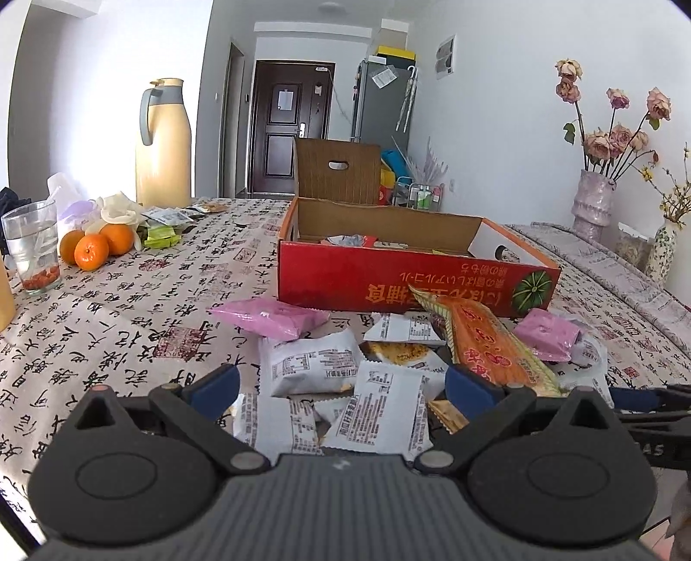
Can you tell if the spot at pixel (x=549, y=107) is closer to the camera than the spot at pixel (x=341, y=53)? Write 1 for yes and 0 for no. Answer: 1
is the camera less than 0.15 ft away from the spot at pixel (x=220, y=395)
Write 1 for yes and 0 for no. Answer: 0
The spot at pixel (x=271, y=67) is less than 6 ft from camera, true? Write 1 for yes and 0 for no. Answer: 0
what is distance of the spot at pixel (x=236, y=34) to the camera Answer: Its depth is about 9.0 ft.
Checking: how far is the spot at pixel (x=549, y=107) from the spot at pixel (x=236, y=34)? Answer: Estimated: 11.5 ft.
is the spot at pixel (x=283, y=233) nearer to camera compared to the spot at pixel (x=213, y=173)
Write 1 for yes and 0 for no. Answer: 1
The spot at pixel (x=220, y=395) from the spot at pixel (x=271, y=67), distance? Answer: Roughly 16.8 ft in a straight line.
